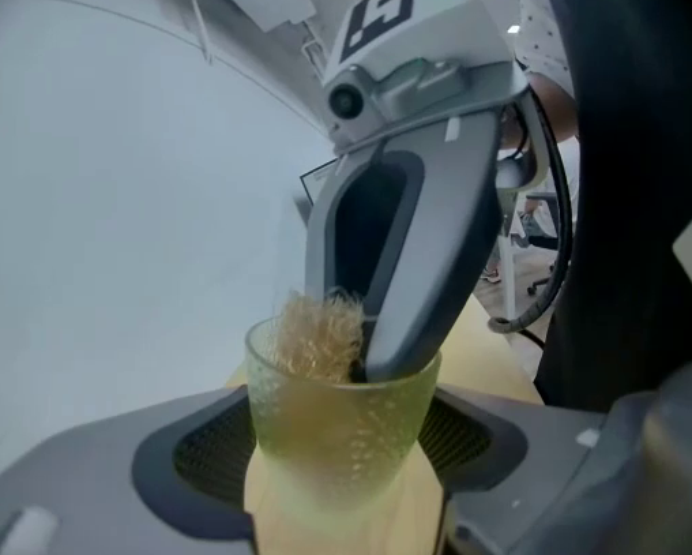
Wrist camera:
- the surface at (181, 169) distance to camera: 0.499 m
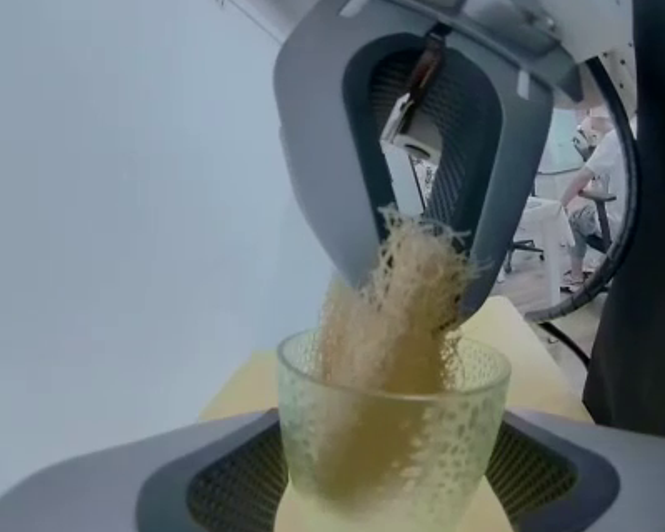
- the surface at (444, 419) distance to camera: 0.060 m
